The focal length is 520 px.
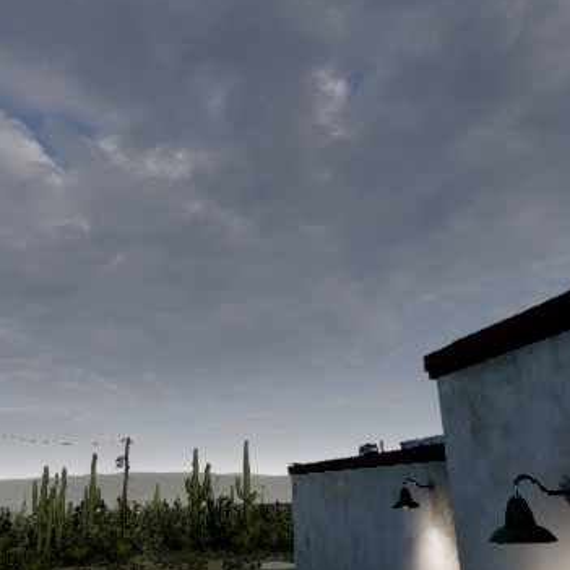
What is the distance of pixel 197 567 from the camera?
2782cm

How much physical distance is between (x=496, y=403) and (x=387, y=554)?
632 centimetres

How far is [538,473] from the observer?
407cm

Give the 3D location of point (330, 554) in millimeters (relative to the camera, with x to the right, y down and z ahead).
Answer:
(1122, 6651, 12102)

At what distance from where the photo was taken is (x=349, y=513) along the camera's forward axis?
11222mm

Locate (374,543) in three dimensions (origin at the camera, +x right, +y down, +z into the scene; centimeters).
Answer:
(181, 527, 1000)

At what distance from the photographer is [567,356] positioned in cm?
392

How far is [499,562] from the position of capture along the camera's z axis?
4378 mm

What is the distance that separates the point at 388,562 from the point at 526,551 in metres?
6.12

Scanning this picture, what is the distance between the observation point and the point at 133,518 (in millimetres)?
74711

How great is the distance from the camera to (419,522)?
334 inches

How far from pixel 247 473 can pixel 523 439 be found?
57.5m

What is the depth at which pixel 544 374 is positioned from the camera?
4117mm

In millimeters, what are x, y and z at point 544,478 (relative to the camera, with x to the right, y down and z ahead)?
(2094, 1576, 3993)

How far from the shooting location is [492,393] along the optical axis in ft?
15.4

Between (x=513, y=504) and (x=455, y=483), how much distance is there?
1.65 metres
